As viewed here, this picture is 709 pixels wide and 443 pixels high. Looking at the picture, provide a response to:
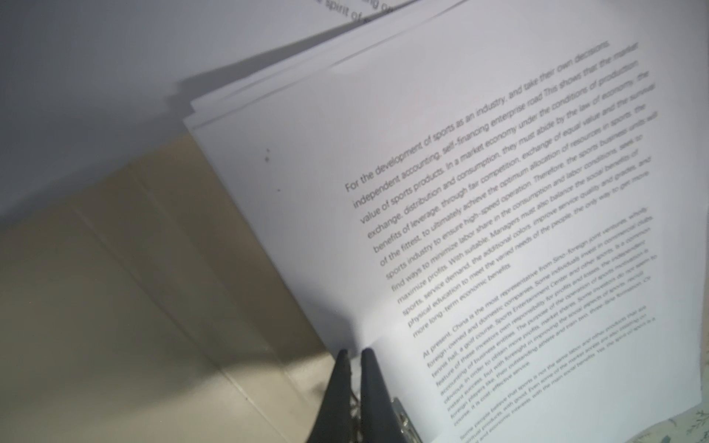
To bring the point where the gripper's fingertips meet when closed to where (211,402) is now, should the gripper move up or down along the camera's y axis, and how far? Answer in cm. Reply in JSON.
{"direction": "down", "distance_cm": 2.0}

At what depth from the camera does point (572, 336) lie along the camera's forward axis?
0.438ft

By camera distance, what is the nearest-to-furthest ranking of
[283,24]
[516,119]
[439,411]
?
[283,24] → [516,119] → [439,411]

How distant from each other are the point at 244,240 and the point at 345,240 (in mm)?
38

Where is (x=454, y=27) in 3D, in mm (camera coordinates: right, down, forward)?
(36, -66, 90)

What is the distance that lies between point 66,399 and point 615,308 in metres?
0.250

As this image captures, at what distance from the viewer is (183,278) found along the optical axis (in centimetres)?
9.0

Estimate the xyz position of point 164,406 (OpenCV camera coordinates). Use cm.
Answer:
(-7.7, 7.0, 10.0)

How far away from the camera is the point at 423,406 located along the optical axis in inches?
4.92

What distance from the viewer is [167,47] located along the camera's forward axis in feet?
0.243

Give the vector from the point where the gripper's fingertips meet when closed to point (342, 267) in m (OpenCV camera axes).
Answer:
(-0.005, -0.033, 0.009)

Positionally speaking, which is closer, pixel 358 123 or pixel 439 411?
pixel 358 123

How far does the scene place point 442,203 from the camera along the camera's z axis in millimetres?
103

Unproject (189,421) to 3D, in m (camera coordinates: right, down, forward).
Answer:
(-0.070, 0.079, 0.104)

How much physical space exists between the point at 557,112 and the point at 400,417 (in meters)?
0.147

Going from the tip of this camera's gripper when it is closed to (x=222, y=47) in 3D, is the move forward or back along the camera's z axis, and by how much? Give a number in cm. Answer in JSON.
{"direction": "back", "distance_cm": 1.8}

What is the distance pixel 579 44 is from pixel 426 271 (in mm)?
104

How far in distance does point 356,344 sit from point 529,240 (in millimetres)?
92

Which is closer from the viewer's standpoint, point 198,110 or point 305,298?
point 198,110

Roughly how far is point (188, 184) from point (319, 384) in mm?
95

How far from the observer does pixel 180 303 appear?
0.092 metres

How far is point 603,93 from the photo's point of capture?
0.342 ft

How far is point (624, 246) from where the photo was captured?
0.128 metres

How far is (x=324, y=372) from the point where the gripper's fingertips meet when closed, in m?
0.027

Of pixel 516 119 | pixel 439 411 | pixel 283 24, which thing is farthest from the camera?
pixel 439 411

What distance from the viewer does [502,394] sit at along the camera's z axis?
133 millimetres
